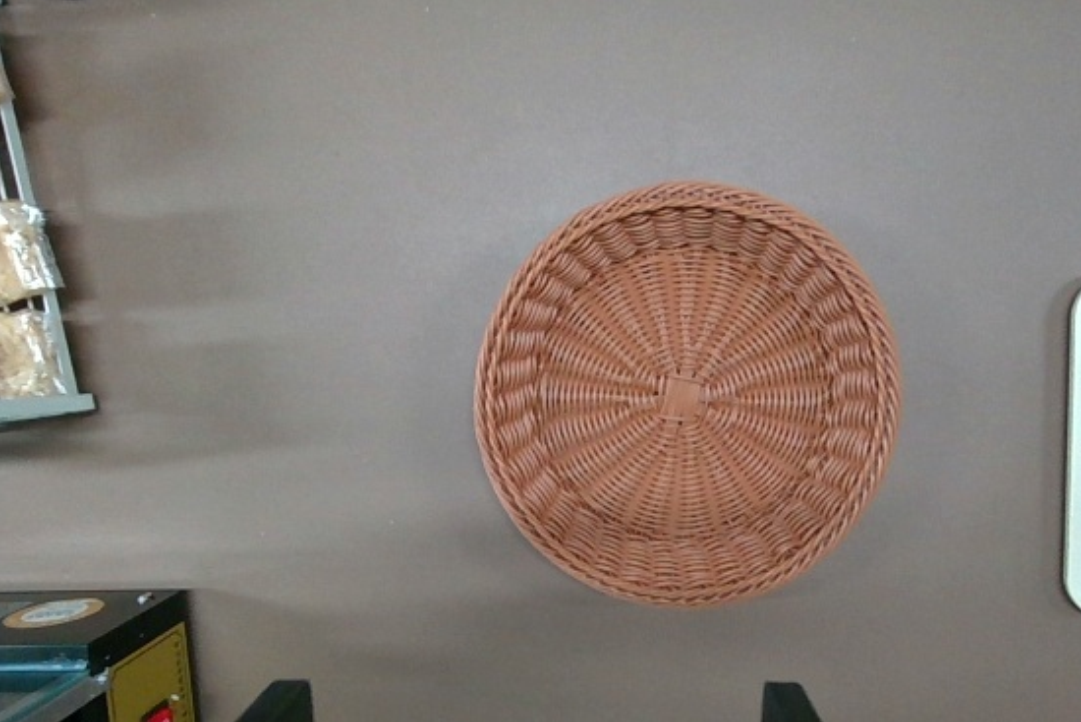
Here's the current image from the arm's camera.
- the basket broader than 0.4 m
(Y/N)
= N
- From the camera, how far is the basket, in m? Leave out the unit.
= 0.567
